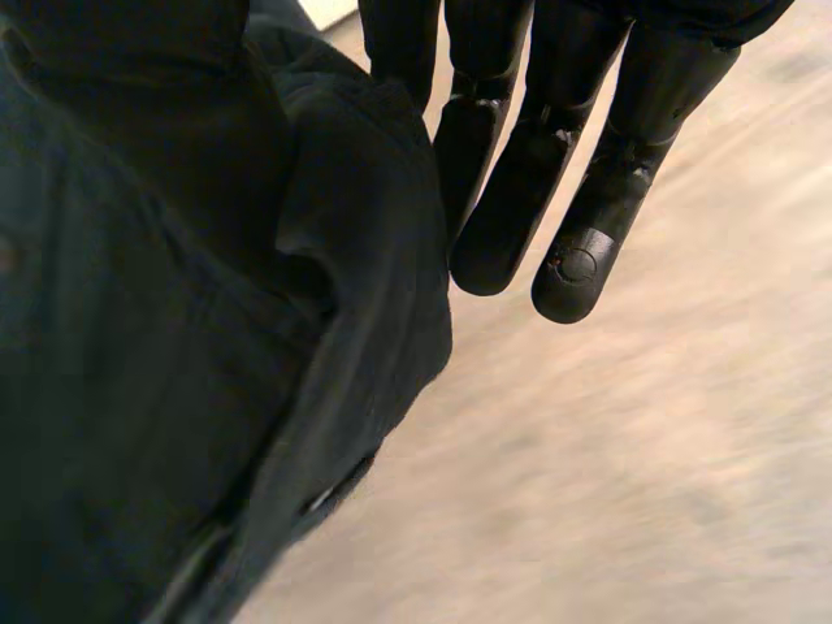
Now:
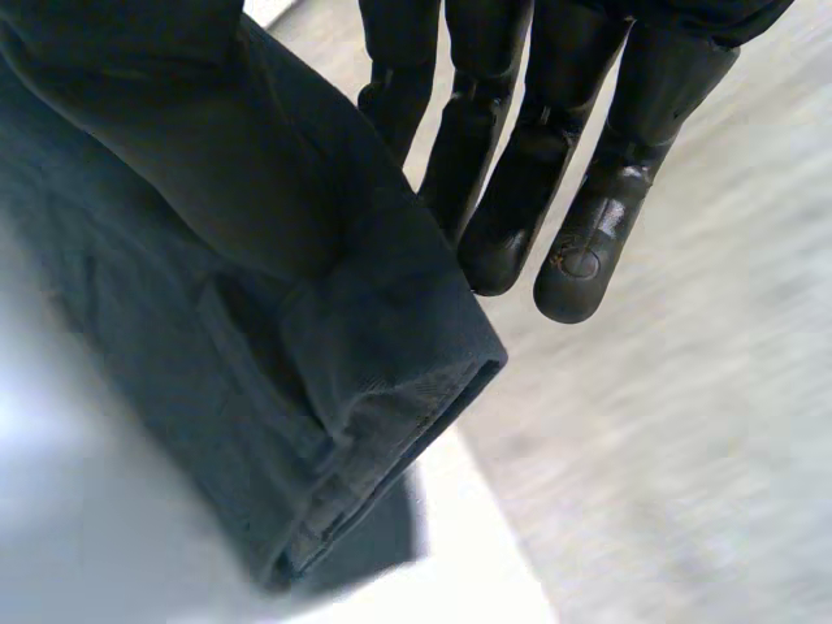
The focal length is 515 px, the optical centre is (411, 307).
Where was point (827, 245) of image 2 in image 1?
[533, 475]
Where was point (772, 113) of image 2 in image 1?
[486, 345]
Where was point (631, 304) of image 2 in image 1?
[365, 538]
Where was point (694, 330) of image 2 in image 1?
[423, 568]
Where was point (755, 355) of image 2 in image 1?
[478, 595]
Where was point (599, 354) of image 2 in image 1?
[333, 596]
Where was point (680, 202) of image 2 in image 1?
[411, 427]
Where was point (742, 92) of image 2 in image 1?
[462, 324]
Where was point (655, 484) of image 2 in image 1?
out of view
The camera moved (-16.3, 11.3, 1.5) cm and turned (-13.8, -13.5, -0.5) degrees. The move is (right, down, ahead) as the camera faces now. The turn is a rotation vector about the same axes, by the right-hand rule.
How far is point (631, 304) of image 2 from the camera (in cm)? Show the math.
In image 1: (365, 538)
Lens distortion: small
With the camera's turn undone = (365, 538) rotated by (13.8, 13.5, 0.5) degrees = (485, 402)
Shift in x = 485 - 631 = -146 px
Pixels from centre = 485 - 411 = 74 px
Depth = (focal length × move right - pixels from centre × move ahead) / shift = (515 × (-16.3) - 74 × 1.5) / (-146) = (-8394.5 - 111) / (-146) = -8505.5 / (-146) = 58.3 cm
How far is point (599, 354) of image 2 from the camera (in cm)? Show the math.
In image 1: (333, 596)
Lens distortion: small
With the camera's turn undone = (333, 596) rotated by (13.8, 13.5, 0.5) degrees = (455, 448)
Shift in x = 455 - 599 = -144 px
Pixels from centre = 455 - 411 = 44 px
Depth = (focal length × move right - pixels from centre × move ahead) / shift = (515 × (-16.3) - 44 × 1.5) / (-144) = (-8394.5 - 66) / (-144) = -8460.5 / (-144) = 58.8 cm
